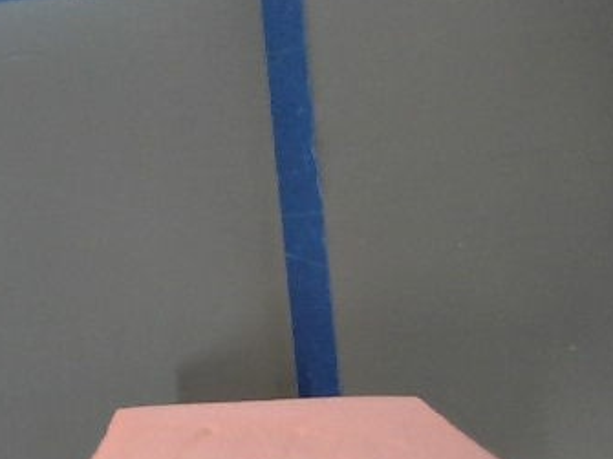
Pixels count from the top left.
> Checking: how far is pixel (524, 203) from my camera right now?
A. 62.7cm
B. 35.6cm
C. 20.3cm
C
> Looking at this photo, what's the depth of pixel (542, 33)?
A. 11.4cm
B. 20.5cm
B
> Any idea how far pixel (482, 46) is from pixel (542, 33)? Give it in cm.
1.4cm
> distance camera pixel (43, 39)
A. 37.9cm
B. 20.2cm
B
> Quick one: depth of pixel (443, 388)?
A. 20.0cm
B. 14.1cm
A
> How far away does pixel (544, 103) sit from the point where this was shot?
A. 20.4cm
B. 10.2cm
A
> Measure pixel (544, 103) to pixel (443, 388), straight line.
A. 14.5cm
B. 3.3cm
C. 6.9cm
C
